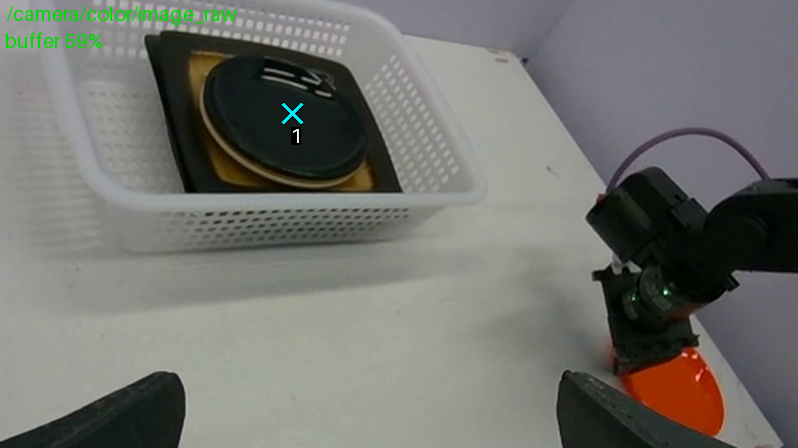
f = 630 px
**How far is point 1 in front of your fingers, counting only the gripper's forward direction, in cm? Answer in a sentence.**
In the pointing direction, the distance still to close between the jaws and point 1 is 39.0 cm.

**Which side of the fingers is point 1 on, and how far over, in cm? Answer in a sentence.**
Relative to the jaws, the side-to-side position of point 1 is 8.0 cm left.

